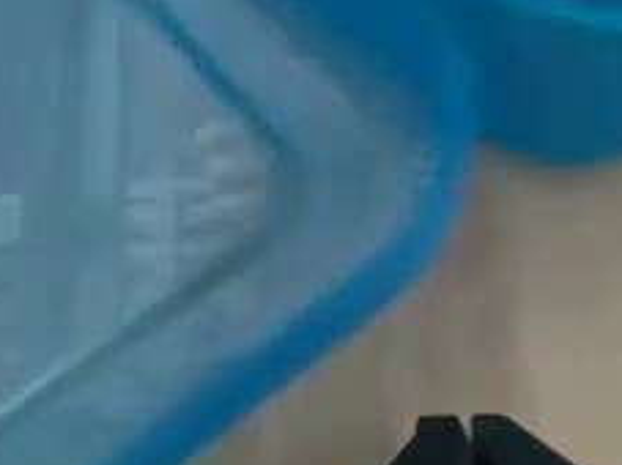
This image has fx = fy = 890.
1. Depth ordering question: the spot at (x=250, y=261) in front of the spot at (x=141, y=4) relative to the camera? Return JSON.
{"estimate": true}
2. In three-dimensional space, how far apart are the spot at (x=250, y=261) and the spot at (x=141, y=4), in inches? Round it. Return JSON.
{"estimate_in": 2}
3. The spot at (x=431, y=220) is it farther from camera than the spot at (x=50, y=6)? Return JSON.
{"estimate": false}
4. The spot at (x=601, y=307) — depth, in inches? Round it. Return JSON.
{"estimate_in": 5}
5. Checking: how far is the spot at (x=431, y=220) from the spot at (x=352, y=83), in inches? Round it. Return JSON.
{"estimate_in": 1}
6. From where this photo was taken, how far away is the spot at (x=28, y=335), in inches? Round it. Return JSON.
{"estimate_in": 5}
